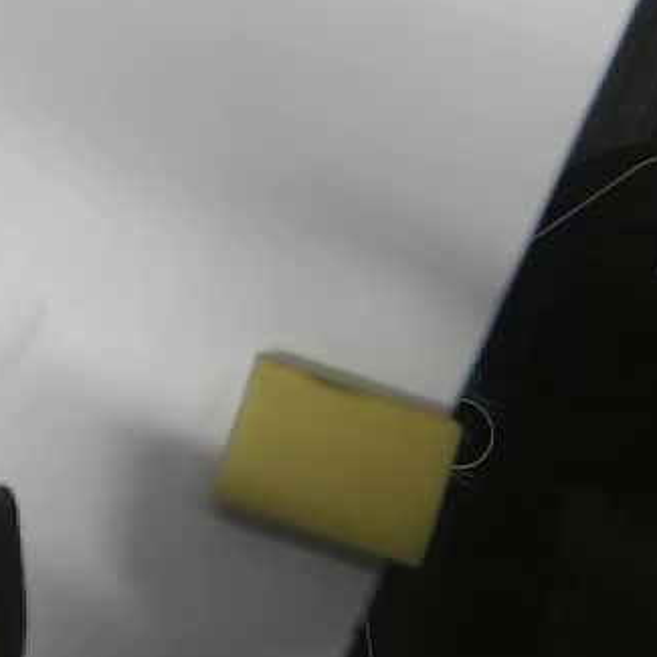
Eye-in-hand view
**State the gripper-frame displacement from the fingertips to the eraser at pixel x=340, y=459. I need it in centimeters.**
0.9 to the right / 0.0 up / 2.3 forward

